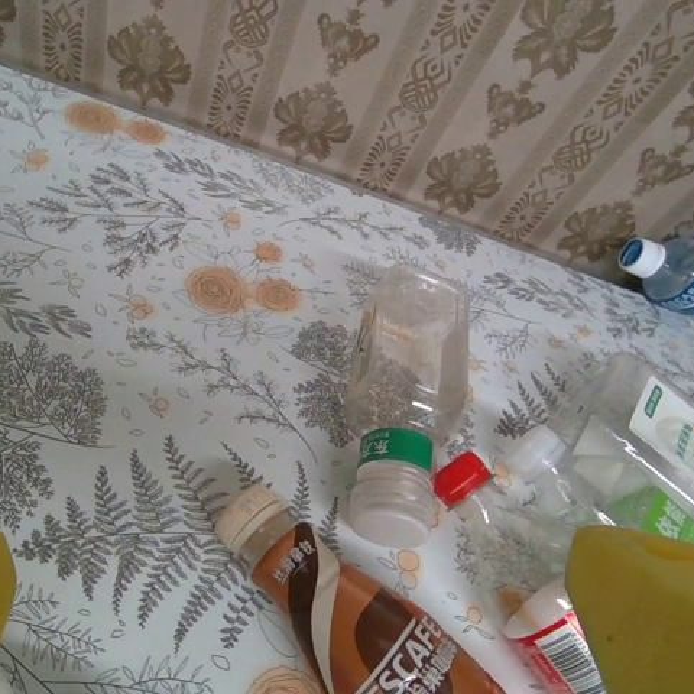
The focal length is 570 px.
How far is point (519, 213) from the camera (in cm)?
51.4
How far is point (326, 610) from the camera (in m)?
0.228
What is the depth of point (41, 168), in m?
0.382
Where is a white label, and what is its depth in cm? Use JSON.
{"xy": [667, 422], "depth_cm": 34.7}
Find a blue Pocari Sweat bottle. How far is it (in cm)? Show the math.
Position in the image: (688, 273)
Edges: (673, 309), (692, 238)
Apparent size = sqrt((692 - 673)**2 + (309 - 238)**2) = 73 px
Physical size ~ 6.3 cm
Depth = focal length * physical size / apparent size = 570 * 6.3 / 73 = 49.2 cm
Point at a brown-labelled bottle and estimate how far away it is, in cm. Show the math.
Position in the image: (367, 642)
Edges: (311, 667), (377, 583)
Apparent size = sqrt((377 - 311)**2 + (667 - 583)**2) = 107 px
Physical size ~ 4.3 cm
Depth = focal length * physical size / apparent size = 570 * 4.3 / 107 = 22.9 cm
